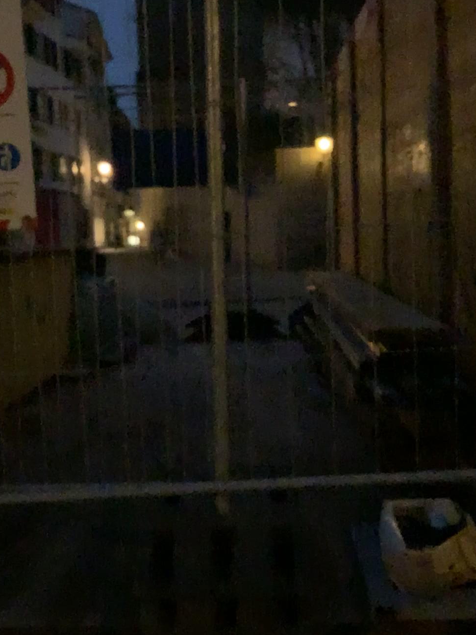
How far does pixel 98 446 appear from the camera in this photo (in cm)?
333

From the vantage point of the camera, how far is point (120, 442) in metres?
3.36

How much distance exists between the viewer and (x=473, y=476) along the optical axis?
6.08 ft

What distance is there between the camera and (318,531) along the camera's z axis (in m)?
2.33

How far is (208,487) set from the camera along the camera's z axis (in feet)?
6.27

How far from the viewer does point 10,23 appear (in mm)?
1772

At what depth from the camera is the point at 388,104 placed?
4135mm

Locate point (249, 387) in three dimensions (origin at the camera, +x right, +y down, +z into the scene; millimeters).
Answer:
(58, 370, 4173)

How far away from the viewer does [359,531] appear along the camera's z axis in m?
2.16

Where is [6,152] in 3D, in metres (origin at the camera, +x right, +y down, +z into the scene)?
(-0.54, -0.38, 1.81)

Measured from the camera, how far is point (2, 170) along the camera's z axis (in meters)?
1.82
